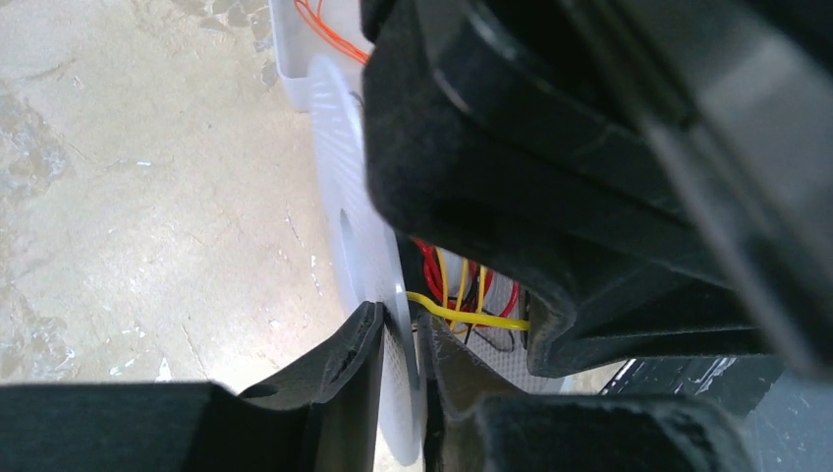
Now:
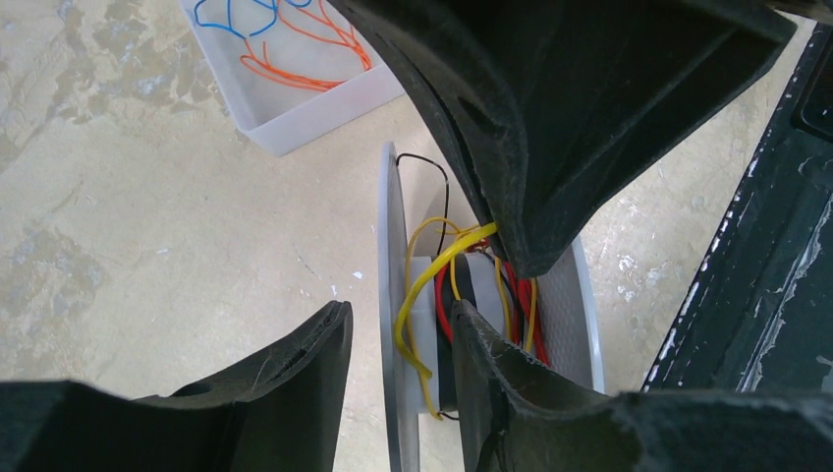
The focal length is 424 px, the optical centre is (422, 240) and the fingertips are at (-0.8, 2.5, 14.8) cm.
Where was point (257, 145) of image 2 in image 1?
[283, 93]
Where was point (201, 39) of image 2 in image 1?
out of view
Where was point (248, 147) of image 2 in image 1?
[269, 91]
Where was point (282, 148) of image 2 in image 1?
[305, 106]
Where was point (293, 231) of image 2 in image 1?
[290, 189]
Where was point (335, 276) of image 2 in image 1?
[318, 248]
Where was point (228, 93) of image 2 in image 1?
[277, 32]
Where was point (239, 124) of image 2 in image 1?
[279, 67]
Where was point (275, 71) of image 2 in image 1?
[323, 26]
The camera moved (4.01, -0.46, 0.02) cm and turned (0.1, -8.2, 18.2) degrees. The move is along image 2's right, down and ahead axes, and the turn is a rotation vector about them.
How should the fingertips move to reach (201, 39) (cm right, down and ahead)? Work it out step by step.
Match in image 1: out of view, so can't triangulate
Depth ≈ 29.6 cm
Right of the camera ≈ -15.7 cm
Down from the camera ≈ -14.2 cm
Offset = (right, down, depth) - fingertips = (-15.7, -14.2, 29.6) - (-0.8, 2.5, 14.8) = (-14.9, -16.7, 14.8) cm
Between the fingers? no
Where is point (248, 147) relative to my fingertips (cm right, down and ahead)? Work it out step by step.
Match in image 1: (269, 91)
Lens distortion: small
Corrected for the turn = (269, 91) rotated by (-0.1, 8.2, -18.2) degrees = (297, 142)
Parallax in x = 297 - 248 = 49 px
Pixels from centre = 297 - 422 = -125 px
Depth = (focal length * move right - pixels from centre * move ahead) / parallax = (424 * 4.01 - (-125) * 0.02) / 49 = (1700.24 - (-2.5)) / 49 = 1702.74 / 49 = 34.7 cm
Right of the camera ≈ -14.4 cm
Down from the camera ≈ -7.6 cm
Offset = (right, down, depth) - fingertips = (-14.4, -7.6, 34.7) - (-0.8, 2.5, 14.8) = (-13.6, -10.1, 19.9) cm
Between the fingers? no
